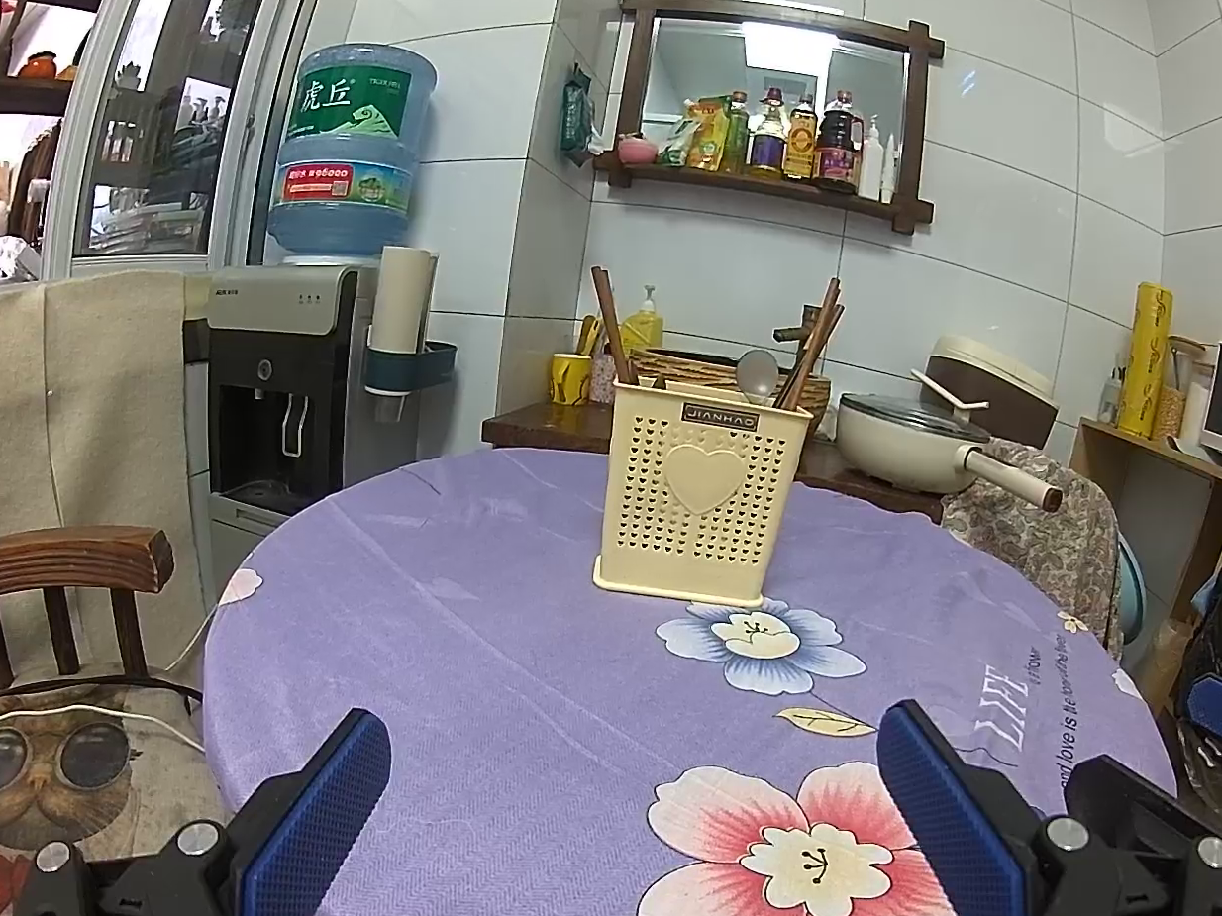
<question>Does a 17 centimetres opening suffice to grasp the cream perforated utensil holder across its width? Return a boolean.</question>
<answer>True</answer>
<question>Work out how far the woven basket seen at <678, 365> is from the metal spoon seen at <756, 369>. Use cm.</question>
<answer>53.1 centimetres</answer>
